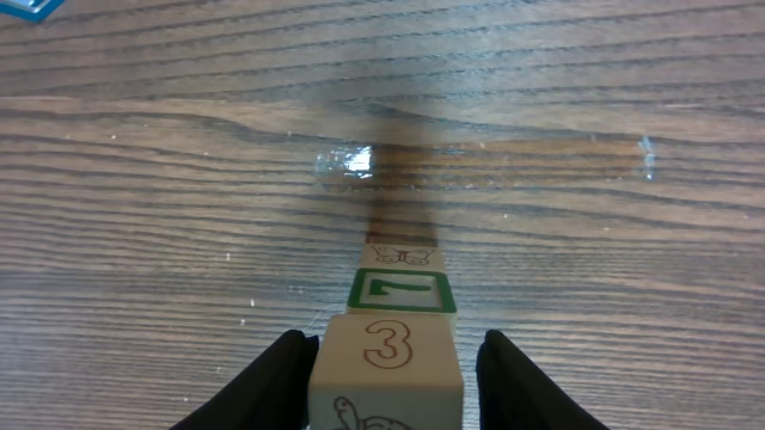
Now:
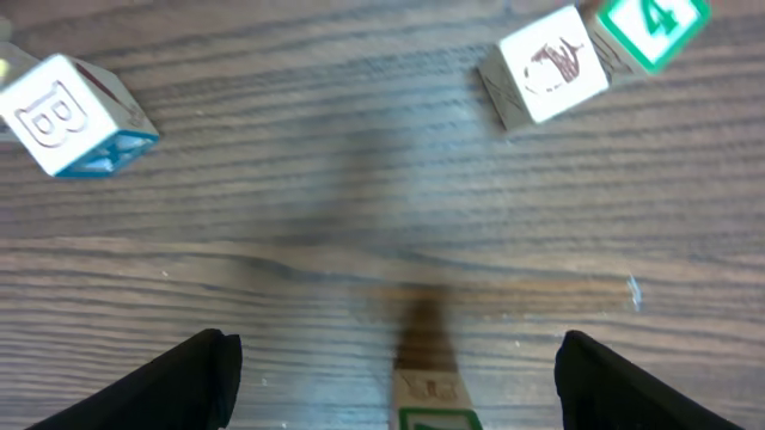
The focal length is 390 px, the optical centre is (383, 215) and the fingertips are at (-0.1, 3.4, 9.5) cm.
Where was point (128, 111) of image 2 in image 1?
out of view
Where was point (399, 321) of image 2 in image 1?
[370, 189]
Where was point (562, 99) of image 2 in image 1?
out of view
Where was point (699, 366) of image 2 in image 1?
[719, 243]
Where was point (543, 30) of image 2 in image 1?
out of view
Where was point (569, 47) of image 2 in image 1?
out of view
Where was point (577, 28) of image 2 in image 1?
out of view
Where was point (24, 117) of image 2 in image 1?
out of view
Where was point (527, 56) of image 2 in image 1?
out of view
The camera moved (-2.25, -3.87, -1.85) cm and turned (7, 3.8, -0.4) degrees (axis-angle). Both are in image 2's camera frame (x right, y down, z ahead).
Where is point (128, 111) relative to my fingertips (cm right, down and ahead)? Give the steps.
Match in image 1: out of view, so can't triangulate
Depth ≈ 14.4 cm
Right of the camera ≈ -9.6 cm
Down from the camera ≈ -3.9 cm
From the fingertips = (right, down, depth) − fingertips = (-9.6, -3.9, 14.4) − (-0.1, 3.4, 9.5) = (-9.5, -7.3, 4.9) cm
Would closing now pinch that exact spot? no
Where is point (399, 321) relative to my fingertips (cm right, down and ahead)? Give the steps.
Match in image 1: (370, 189)
Lens distortion: small
Without the rotation = (370, 189) rotated by (-7, -3.8, 0.4) degrees = (344, 237)
Disparity in y = 237 − 321 = -84 px
Pixels from centre = 237 − 215 = 22 px
Depth = (focal length × move down − pixels from centre × move ahead) / disparity = (390 × (-3.87) − 22 × (-1.85)) / (-84) = (-1509.3 − (-40.7)) / (-84) = -1468.6 / (-84) = 17.5 cm
Right of the camera = (x − centre x) × depth / focal length = (399 − 383) × 17.5 / 390 = 0.7 cm
Down from the camera = (y − centre y) × depth / focal length = (321 − 215) × 17.5 / 390 = 4.8 cm
From the fingertips = (right, down, depth) − fingertips = (0.7, 4.8, 17.5) − (-0.1, 3.4, 9.5) = (0.8, 1.4, 8.0) cm
Would closing now pinch that exact spot? no
